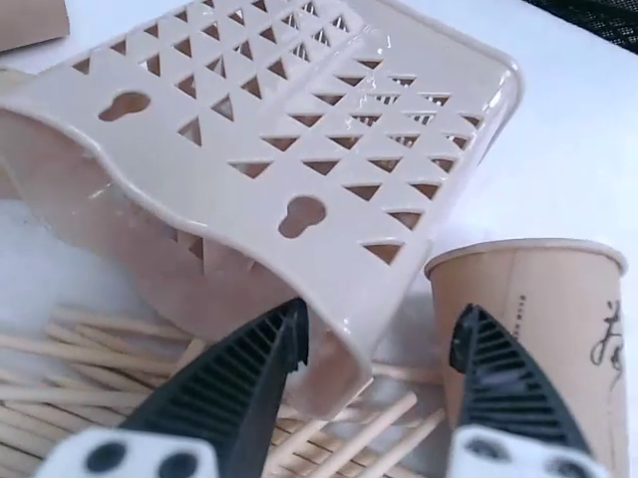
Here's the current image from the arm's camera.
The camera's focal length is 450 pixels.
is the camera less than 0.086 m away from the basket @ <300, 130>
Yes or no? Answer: No.
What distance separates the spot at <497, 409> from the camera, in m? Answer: Around 0.085 m.
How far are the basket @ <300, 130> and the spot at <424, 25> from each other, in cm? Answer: Straight line: 9.6 cm.
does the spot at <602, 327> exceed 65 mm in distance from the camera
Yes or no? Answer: Yes.
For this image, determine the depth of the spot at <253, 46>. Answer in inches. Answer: It's 7.2 in away.
